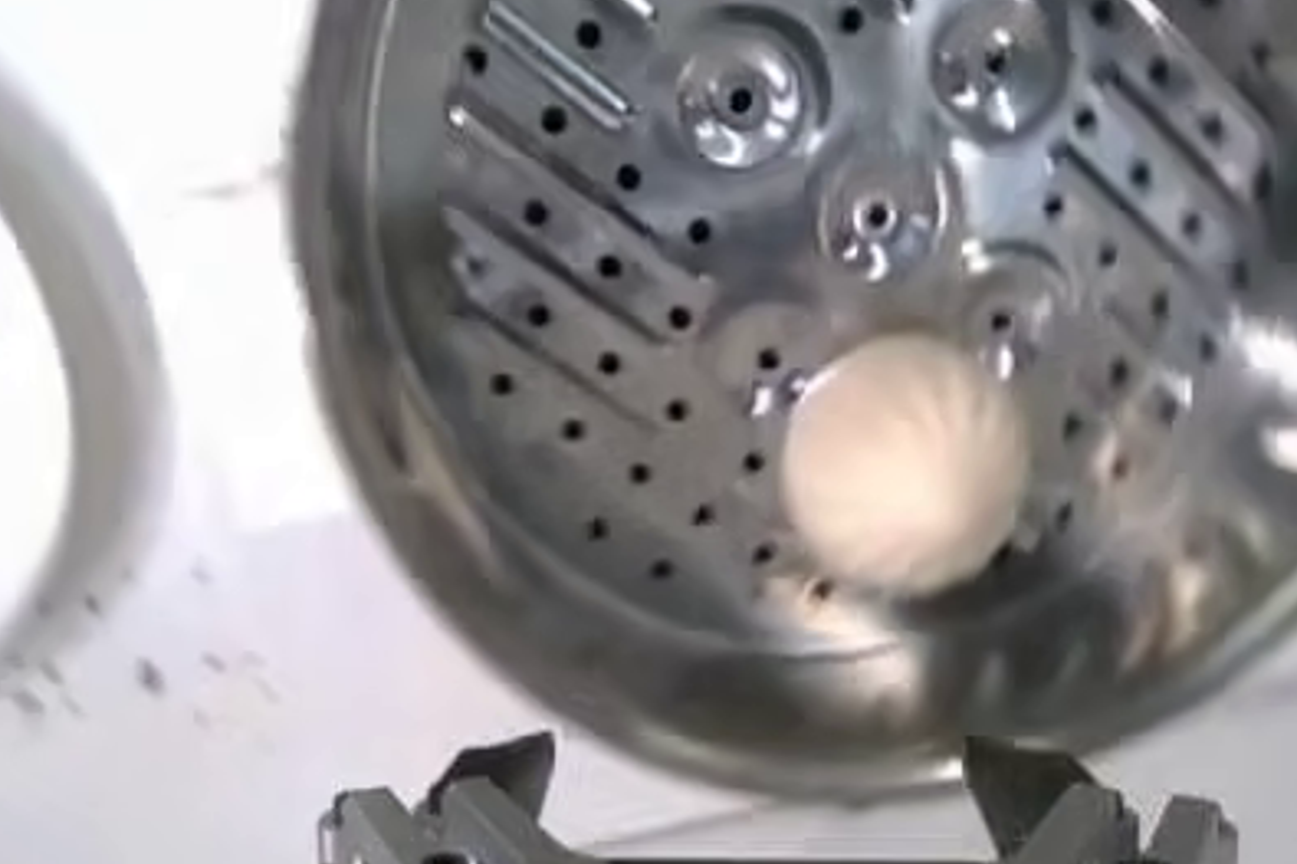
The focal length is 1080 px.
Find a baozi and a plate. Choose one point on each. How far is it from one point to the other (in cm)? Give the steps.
Baozi: pixel (894, 464), depth: about 31.1 cm
Plate: pixel (109, 389), depth: about 43.9 cm
Difference in the image plane: about 30.2 cm
Depth difference = 43.9 - 31.1 = 12.8 cm
Total distance = sqrt(difference in the image plane^2 + depth difference^2) = sqrt(30.2^2 + 12.8^2) = 32.8 cm
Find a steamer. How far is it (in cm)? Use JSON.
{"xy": [638, 228], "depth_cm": 31.1}
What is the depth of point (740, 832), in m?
0.572
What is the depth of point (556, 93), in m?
0.293
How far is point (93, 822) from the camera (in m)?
0.514
